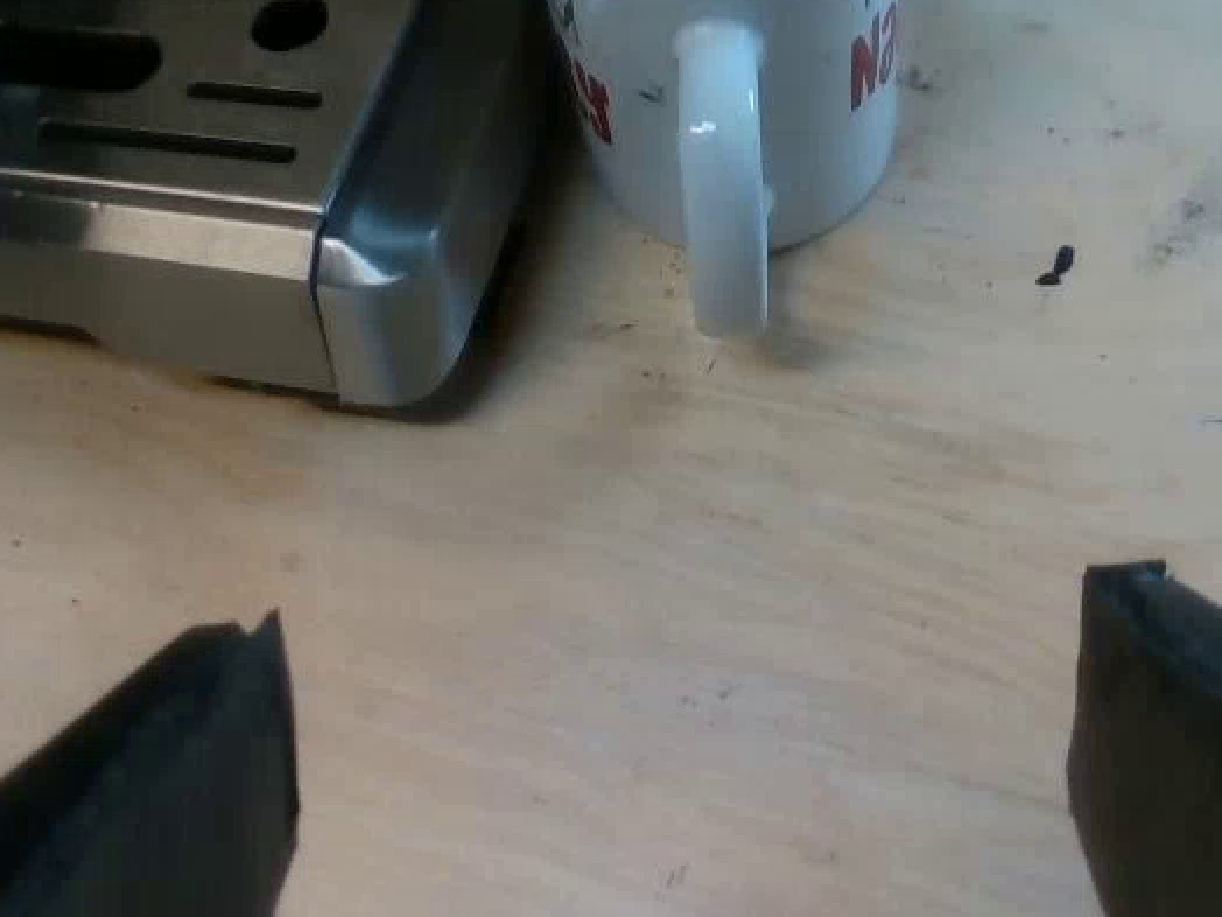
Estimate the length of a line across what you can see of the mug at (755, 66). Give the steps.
Actual size: about 7.7 cm
Edge pixels: (567, 66), (894, 66)
Size in pixels = 894 - 567 = 327 px
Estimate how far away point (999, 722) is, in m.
0.295
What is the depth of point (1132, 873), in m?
0.102
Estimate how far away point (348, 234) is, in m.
0.313
